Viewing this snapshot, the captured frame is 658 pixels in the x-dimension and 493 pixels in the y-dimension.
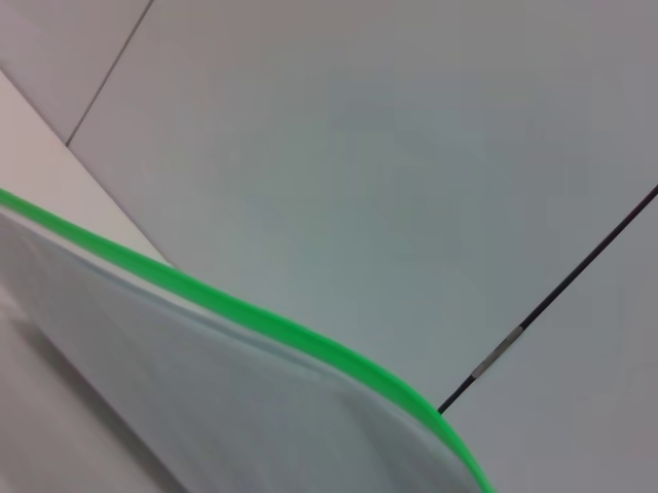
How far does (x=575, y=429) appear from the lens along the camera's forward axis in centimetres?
39.9

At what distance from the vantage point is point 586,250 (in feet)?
1.292

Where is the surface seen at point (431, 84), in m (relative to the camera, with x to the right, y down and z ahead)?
(0.067, -0.115, 0.438)

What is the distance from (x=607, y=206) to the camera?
1.273 feet

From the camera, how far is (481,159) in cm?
42.3

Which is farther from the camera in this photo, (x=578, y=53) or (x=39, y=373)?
(x=578, y=53)

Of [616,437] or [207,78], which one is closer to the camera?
[616,437]

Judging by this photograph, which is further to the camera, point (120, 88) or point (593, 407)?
point (120, 88)

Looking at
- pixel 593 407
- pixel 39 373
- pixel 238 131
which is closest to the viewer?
pixel 39 373

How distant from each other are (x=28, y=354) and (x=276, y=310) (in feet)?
0.636

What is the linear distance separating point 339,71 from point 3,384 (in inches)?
12.03

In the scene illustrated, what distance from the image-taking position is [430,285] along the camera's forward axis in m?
0.441

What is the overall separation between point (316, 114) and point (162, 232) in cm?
18.0

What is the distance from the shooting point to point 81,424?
33.7 cm

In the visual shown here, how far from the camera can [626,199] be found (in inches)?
15.08

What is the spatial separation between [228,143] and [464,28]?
20.9 cm

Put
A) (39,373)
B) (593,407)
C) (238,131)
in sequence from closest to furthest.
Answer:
(39,373), (593,407), (238,131)

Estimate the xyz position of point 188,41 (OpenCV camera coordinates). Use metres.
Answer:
(-0.126, -0.177, 0.536)

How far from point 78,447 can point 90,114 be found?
14.38 inches

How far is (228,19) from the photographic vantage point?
0.516 meters

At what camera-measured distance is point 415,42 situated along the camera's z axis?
44.3 cm

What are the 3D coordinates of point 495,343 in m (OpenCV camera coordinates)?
(0.107, 0.065, 0.421)

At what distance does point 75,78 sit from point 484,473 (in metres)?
0.500
